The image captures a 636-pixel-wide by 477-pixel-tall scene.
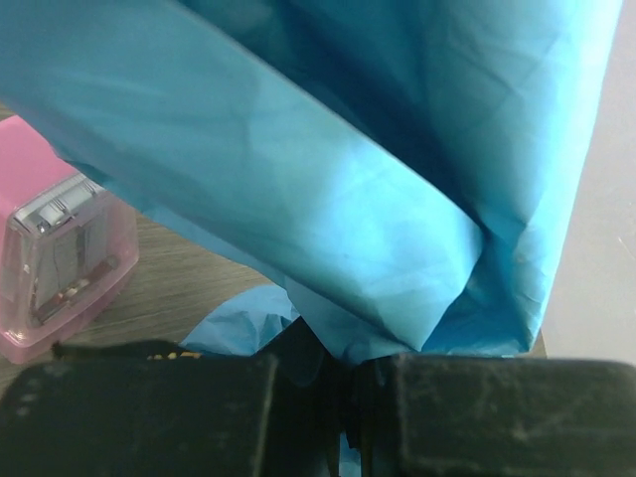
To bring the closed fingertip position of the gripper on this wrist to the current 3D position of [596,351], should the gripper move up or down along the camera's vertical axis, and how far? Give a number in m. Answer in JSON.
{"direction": "down", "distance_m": 0.153}

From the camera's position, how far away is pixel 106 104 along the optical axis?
6.0 cm

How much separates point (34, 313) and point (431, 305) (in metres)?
0.240

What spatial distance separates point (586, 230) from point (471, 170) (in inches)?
25.59

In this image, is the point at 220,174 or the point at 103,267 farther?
the point at 103,267

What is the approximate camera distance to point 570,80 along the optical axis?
2.47 inches

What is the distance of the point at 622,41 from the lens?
0.544 metres

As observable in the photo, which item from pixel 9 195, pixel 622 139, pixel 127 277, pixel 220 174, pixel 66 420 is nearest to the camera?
pixel 66 420

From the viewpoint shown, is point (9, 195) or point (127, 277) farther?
point (127, 277)

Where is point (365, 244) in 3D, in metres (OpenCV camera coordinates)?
(0.008, 0.001, 0.071)

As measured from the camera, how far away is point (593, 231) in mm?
598

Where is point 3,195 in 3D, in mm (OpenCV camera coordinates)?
(-96, -13, 140)

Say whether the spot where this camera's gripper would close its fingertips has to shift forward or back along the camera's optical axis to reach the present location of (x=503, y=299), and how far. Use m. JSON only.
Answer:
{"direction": "back", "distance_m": 0.063}

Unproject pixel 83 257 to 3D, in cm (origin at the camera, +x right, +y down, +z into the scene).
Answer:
(-11.3, 0.9, 21.9)

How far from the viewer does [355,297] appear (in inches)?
2.95

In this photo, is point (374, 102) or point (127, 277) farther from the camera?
point (127, 277)

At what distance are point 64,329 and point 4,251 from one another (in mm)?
128

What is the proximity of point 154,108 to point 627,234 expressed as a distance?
0.681m

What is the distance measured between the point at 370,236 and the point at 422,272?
13mm

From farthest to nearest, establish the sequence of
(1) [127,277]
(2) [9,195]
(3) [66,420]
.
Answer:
1. (1) [127,277]
2. (2) [9,195]
3. (3) [66,420]

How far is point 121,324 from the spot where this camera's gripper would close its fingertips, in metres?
0.243

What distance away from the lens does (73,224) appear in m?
0.156

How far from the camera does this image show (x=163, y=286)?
35.2 centimetres

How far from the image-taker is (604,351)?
0.603 metres

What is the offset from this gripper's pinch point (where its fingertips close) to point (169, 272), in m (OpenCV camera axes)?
(-0.129, 0.009, 0.208)

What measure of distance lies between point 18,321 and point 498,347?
9.48 inches

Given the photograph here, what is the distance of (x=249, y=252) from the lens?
0.242 ft
